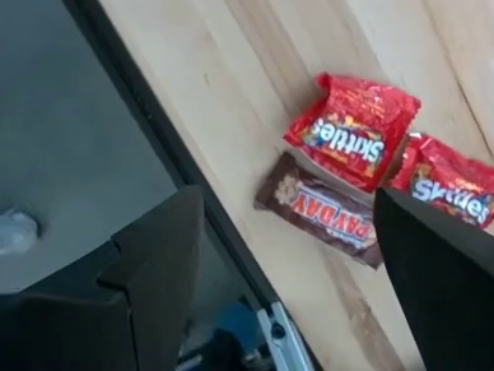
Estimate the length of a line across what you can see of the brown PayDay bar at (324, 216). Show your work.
True size ≈ 3.2 cm
Opposite edges: (314, 236), (337, 192)
Size in pixels = √((337 − 314)² + (236 − 192)²) = 50 px
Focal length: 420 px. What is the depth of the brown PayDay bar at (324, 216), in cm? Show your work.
Depth = focal length × true size ÷ size in pixels = 420 × 3.2 ÷ 50 = 26.9 cm
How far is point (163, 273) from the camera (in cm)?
7.4
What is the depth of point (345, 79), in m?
0.267
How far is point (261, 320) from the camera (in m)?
0.298
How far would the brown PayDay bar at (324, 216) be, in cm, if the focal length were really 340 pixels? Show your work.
Depth = focal length × true size ÷ size in pixels = 340 × 3.2 ÷ 50 = 21.8 cm
